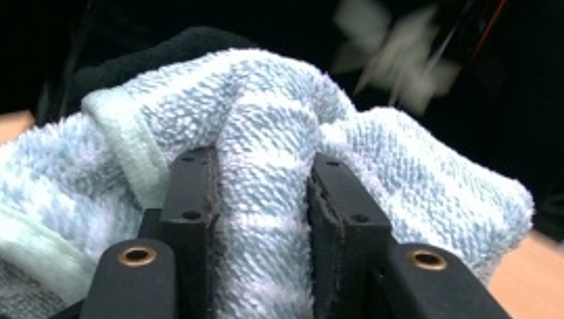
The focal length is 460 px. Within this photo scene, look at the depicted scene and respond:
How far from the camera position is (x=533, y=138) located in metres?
1.550

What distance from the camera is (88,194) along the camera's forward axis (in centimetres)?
9.2

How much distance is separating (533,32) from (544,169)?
46.0 centimetres

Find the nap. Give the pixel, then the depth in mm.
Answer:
[257,226], 85 mm

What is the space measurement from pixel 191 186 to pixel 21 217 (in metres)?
0.036

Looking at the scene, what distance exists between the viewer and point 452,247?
0.325 feet

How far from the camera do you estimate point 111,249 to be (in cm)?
6.8

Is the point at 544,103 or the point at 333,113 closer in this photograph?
the point at 333,113

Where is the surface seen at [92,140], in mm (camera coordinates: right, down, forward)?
(-41, -4, 93)

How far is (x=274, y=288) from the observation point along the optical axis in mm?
80

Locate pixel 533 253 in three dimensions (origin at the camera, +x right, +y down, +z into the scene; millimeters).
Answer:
(235, 90, 462)

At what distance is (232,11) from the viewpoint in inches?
54.17

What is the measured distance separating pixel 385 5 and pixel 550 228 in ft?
3.416

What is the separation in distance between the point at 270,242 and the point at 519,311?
372mm

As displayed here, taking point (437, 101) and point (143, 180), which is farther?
point (437, 101)

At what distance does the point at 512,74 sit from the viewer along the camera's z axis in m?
1.665

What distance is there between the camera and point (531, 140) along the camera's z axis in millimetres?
1554

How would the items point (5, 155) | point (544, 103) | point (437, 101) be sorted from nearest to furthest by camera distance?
point (5, 155) < point (544, 103) < point (437, 101)
